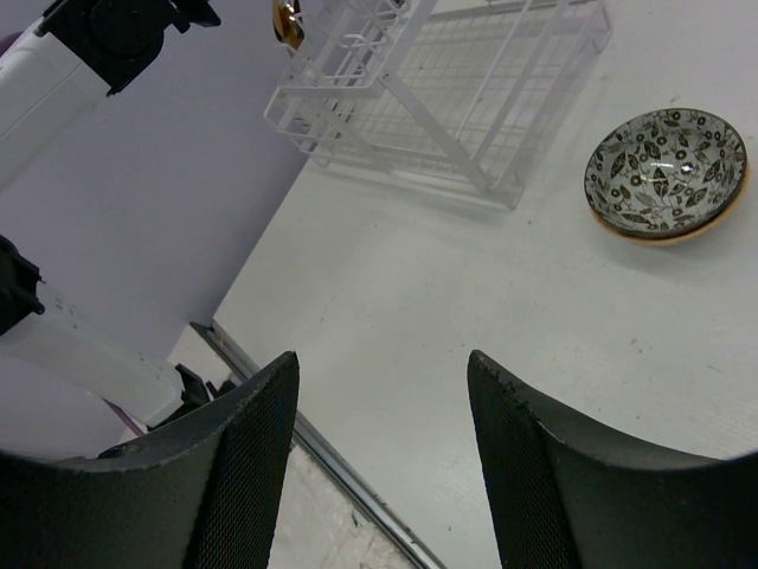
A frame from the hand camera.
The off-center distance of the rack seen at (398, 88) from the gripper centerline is 1 centimeter to the right.
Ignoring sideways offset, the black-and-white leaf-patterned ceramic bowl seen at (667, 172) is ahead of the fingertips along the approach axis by 27 centimeters.
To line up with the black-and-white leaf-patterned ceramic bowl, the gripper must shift right.
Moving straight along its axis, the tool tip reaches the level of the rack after 29 centimeters.
